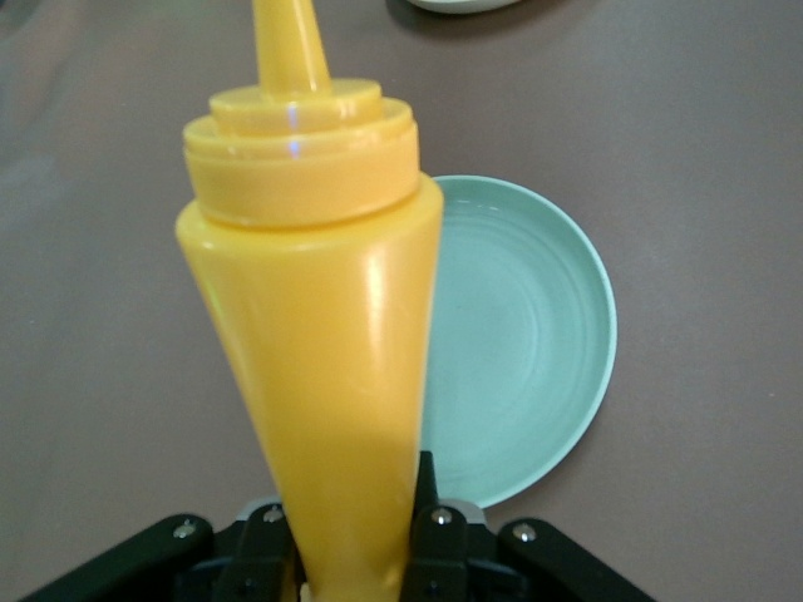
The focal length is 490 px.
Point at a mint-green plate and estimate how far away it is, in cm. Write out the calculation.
Pixel: (522, 341)
Opposite edges: (513, 493), (529, 190)
Size in the image = sqrt((529 - 513)^2 + (493 - 190)^2) = 303 px
Actual size: about 16.3 cm
Depth = focal length * actual size / size in the image = 490 * 16.3 / 303 = 26.4 cm
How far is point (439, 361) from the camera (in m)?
0.281
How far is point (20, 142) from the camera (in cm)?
56.7
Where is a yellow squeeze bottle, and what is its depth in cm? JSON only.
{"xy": [308, 232], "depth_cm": 6.3}
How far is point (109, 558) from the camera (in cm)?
10.1
